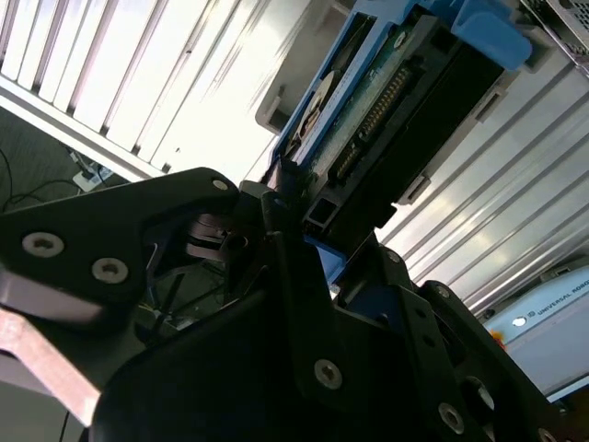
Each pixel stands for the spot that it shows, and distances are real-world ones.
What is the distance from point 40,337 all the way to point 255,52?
0.357 metres

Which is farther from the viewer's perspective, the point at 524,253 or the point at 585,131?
the point at 524,253

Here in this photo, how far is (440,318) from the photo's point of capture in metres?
0.116

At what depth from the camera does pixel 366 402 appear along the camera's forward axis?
0.233 ft

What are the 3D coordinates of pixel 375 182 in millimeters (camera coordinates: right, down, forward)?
(25, -11, 114)

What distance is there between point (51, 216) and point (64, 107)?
0.407 metres

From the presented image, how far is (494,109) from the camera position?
1.179 feet

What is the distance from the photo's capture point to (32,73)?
1.268 feet

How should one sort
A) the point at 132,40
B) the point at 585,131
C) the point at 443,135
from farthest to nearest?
1. the point at 585,131
2. the point at 132,40
3. the point at 443,135

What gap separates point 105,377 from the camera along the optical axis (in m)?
0.063

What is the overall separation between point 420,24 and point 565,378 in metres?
0.664

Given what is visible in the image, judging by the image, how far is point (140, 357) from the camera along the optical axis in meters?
0.062

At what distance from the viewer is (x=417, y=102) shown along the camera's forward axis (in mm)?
102

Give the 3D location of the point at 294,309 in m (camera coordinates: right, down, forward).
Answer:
(0.000, 0.020, 0.078)

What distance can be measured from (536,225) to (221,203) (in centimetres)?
47.7

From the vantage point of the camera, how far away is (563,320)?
0.490 metres

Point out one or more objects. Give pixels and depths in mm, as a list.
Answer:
- disk [377, 110]: 107 mm
